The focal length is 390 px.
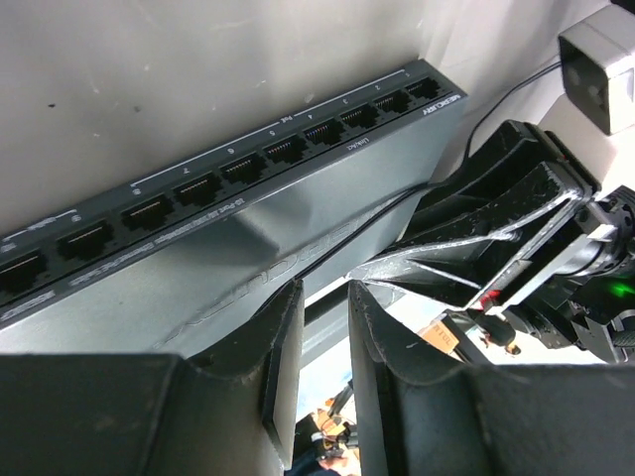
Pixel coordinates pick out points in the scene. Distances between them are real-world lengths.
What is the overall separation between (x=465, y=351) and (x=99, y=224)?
462.2 centimetres

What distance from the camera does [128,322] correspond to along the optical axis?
114 mm

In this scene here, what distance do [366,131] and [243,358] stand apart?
0.277ft

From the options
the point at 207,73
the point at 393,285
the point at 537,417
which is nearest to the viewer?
the point at 537,417

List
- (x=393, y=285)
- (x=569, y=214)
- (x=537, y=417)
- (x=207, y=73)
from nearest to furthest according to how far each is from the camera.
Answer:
1. (x=537, y=417)
2. (x=207, y=73)
3. (x=569, y=214)
4. (x=393, y=285)

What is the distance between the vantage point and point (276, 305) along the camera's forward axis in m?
0.114

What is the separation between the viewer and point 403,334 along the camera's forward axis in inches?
3.60

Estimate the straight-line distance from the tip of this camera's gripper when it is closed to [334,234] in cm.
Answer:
2.3

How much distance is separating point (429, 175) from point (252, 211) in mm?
95

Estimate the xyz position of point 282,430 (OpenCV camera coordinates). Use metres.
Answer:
(-0.008, 0.038, 0.077)

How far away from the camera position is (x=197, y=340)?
0.508 ft

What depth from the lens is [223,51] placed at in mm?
99

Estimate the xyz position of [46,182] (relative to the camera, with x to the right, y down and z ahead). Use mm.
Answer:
(-69, -14, 95)

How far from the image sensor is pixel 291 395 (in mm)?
93

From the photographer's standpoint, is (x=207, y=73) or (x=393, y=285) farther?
(x=393, y=285)

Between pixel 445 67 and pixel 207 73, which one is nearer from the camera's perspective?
pixel 207 73

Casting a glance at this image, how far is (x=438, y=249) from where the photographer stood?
22.2 centimetres

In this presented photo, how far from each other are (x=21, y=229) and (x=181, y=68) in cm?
5.7

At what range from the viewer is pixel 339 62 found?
12.8 centimetres

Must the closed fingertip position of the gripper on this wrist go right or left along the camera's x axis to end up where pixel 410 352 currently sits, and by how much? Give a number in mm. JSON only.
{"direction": "right", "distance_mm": 17}

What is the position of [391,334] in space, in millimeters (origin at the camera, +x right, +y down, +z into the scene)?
(16, 23, 91)

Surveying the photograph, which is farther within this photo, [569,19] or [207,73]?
[569,19]

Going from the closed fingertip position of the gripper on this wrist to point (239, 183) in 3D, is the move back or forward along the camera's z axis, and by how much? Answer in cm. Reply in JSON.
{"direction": "back", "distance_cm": 3.8}

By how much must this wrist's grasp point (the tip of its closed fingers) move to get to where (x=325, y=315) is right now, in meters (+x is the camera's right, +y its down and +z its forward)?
(0.002, 0.049, 0.192)

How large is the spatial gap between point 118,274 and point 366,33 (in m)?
0.104

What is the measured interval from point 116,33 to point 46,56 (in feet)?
0.047

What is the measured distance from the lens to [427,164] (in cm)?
16.2
